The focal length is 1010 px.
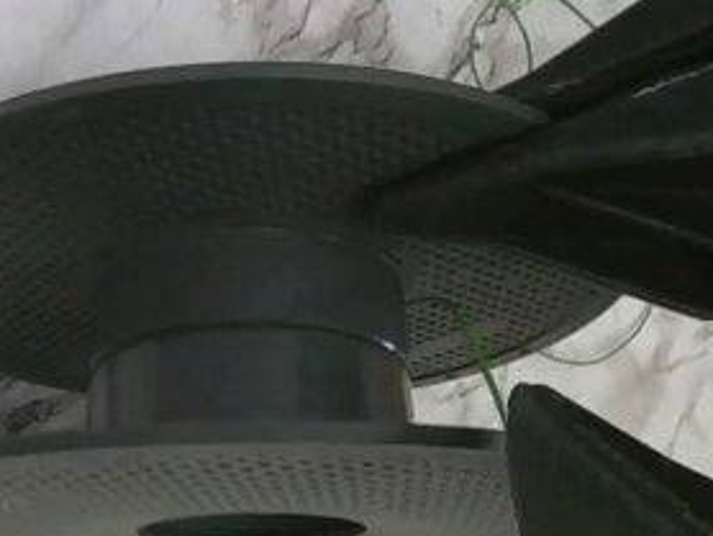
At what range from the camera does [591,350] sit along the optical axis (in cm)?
47.9

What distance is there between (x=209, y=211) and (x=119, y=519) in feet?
0.225

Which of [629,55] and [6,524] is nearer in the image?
[629,55]

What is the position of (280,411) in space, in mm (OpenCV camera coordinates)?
(-16, 29, 204)

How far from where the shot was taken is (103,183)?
200 millimetres

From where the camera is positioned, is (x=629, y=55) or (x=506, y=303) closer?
(x=629, y=55)

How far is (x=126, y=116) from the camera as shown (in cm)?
18.2

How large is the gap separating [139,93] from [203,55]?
18.5 centimetres

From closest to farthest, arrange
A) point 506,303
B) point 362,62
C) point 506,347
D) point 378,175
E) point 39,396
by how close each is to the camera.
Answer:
point 378,175
point 506,303
point 506,347
point 39,396
point 362,62

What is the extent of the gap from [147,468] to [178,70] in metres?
0.071

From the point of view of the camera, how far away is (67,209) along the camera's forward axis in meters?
0.206

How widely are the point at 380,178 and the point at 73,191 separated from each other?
0.063 metres

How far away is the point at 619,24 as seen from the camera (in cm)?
19.2

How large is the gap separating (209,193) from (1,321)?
7.8 cm

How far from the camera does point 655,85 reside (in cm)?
18.5

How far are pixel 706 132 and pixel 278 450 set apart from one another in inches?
3.52

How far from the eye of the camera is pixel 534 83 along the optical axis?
198 mm

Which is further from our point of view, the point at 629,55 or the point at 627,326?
the point at 627,326

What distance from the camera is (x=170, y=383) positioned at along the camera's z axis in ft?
0.687

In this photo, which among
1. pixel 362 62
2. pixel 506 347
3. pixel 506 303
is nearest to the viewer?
pixel 506 303

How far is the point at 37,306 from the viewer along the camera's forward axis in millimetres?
242

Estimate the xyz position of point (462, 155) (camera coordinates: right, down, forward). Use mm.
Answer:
(20, -22, 200)

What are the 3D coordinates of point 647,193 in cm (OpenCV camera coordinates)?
(5.6, -1.4, 20.3)
